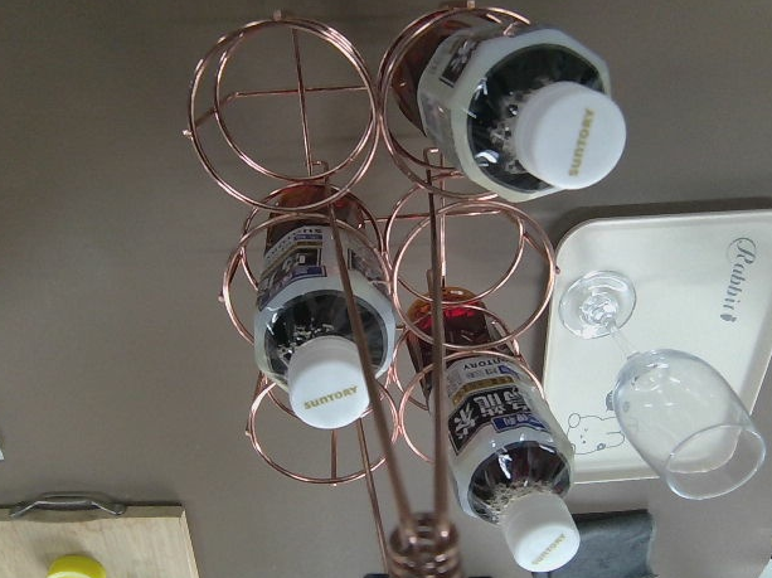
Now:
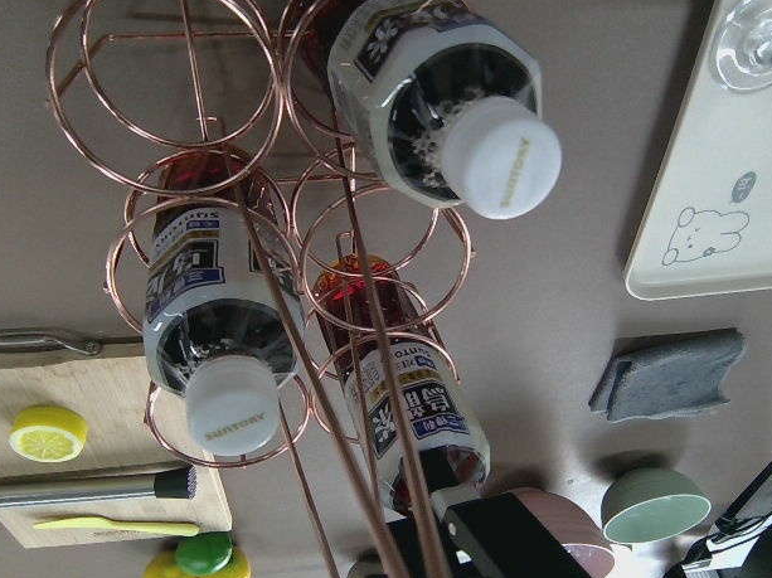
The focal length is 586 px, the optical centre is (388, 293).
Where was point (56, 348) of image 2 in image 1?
[91, 508]
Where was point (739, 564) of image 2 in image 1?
out of view
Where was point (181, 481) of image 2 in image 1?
out of view
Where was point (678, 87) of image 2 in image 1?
[542, 333]
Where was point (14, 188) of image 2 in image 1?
[83, 393]
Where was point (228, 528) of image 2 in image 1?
out of view
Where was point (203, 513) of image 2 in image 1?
out of view
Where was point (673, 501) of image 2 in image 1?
out of view
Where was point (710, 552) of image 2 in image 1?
out of view
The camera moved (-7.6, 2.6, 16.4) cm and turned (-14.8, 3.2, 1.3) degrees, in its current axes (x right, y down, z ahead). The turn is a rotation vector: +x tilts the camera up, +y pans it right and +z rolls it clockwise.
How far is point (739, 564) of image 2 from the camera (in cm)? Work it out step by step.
Match in image 1: out of view, so can't triangulate
Depth by eye ≈ 106.0 cm
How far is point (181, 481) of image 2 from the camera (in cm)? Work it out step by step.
Match in image 1: out of view, so can't triangulate
Depth by eye ≈ 57.8 cm
